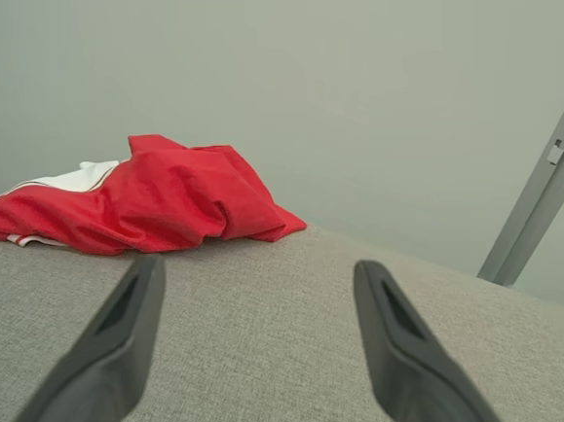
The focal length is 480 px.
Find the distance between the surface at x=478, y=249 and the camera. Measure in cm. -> It's roughly 79.9 centimetres from the lens.
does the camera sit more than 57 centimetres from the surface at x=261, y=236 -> No.
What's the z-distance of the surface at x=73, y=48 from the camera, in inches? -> 27.3 inches, roughly.
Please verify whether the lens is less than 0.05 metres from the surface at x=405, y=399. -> No.
